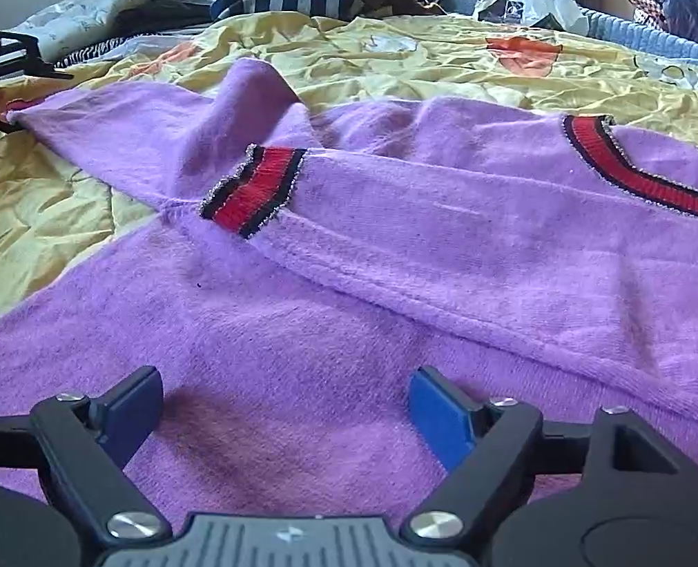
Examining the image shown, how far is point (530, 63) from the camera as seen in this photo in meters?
0.459

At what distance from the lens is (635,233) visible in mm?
210

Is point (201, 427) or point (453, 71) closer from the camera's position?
point (201, 427)

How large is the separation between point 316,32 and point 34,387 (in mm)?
529

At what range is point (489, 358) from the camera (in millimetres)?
163

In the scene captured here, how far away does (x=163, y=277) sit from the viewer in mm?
197

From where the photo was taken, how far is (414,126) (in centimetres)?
30.6

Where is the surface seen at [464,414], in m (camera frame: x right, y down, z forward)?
(0.026, 0.029, 0.108)

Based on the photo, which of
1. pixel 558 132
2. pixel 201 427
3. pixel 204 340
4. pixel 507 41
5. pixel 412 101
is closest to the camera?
pixel 201 427

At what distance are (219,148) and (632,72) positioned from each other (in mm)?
434

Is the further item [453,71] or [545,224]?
[453,71]

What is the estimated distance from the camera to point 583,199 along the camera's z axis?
22.6cm

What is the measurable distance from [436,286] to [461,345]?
0.031 metres

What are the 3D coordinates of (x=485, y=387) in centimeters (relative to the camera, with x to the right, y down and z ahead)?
(4.3, 3.2, 15.4)

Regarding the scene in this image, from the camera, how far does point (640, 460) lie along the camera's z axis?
7.8 centimetres

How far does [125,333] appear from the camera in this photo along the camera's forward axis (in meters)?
0.173

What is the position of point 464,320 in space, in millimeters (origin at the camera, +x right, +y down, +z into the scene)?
(41, 13, 176)

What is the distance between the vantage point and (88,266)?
0.203m

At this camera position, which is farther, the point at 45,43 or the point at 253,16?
the point at 45,43

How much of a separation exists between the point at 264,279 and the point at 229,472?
85 mm

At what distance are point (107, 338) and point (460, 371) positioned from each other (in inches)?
4.87

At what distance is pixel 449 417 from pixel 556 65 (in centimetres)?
45.2

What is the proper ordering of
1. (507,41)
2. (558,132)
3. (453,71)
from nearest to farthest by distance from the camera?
(558,132) → (453,71) → (507,41)
